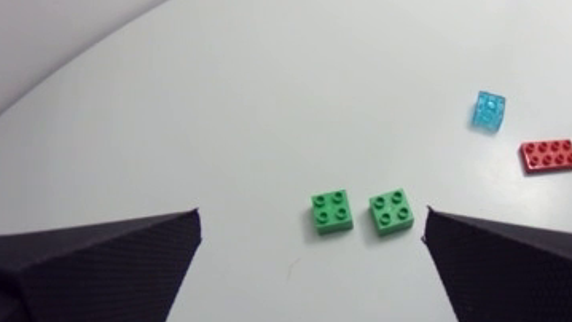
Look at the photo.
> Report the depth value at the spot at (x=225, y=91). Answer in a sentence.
That's 17.4 inches.
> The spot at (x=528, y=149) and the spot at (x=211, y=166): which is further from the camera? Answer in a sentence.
The spot at (x=211, y=166) is deeper.
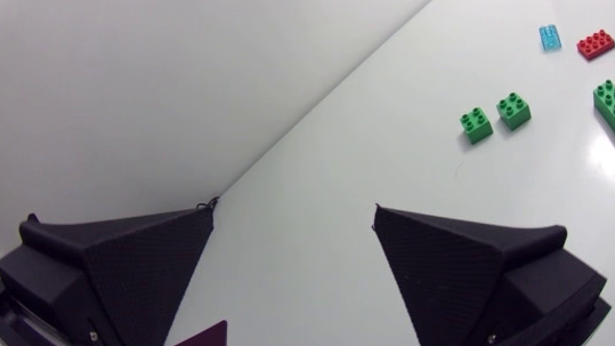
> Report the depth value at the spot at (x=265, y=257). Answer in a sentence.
That's 16.2 inches.
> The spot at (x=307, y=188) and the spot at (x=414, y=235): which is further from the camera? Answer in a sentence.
The spot at (x=307, y=188) is deeper.
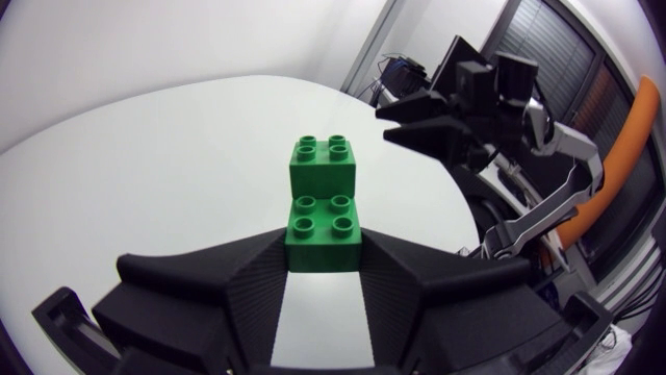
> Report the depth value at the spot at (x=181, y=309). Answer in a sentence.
That's 1.4 inches.
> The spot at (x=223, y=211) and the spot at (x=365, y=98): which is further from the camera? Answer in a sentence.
The spot at (x=365, y=98) is deeper.
